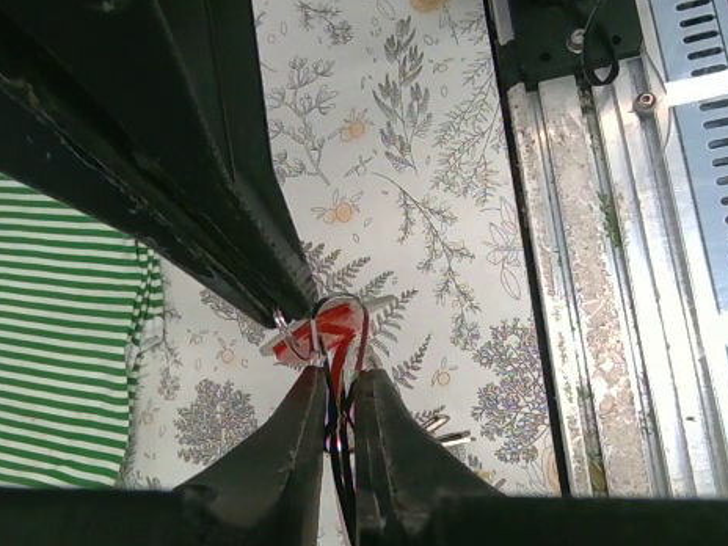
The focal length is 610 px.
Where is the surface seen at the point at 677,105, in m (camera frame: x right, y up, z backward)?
(0.181, 0.096, -0.358)

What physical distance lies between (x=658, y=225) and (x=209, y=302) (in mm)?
284

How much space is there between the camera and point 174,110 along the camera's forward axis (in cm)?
8.6

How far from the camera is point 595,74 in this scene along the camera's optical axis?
372 mm

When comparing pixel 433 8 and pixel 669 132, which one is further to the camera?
pixel 433 8

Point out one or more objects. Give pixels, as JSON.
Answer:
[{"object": "thin silver keyring", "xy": [297, 341]}]

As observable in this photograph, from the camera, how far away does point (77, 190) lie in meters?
0.092

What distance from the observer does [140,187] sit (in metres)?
0.094

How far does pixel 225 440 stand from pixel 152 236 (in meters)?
0.315

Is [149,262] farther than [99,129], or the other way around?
[149,262]

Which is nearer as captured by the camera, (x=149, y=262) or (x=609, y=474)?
(x=609, y=474)

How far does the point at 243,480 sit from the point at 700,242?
333mm

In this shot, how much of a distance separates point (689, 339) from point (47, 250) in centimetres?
43.2

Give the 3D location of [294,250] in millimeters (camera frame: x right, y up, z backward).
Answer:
(-15, 5, -128)

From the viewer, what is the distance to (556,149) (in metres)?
0.372

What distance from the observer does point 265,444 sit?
0.091 meters

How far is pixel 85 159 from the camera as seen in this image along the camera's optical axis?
8.7 cm

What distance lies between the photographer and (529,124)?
0.381 metres
